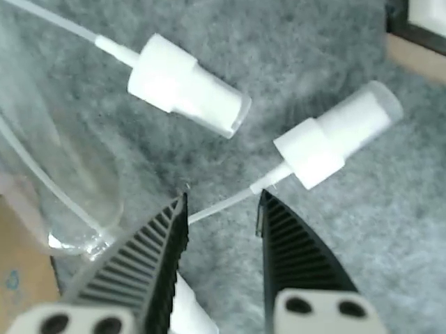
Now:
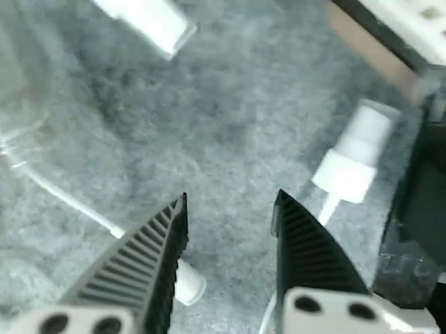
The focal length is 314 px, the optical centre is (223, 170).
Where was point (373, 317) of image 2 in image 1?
on the gripper
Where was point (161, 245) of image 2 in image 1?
on the gripper
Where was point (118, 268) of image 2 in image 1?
on the gripper
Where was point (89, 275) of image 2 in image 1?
on the gripper
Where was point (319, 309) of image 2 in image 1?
on the gripper
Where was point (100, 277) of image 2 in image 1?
on the gripper
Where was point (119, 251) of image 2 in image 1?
on the gripper
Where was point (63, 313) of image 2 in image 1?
on the gripper
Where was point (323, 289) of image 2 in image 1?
on the gripper
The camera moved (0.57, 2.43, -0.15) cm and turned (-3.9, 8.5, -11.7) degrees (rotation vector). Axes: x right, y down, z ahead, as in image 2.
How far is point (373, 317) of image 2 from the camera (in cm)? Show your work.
In image 1: it moves with the camera, so can't triangulate
Depth by eye ≈ 7.2 cm
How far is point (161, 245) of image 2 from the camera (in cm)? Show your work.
In image 1: it moves with the camera, so can't triangulate
Depth by eye ≈ 10.2 cm
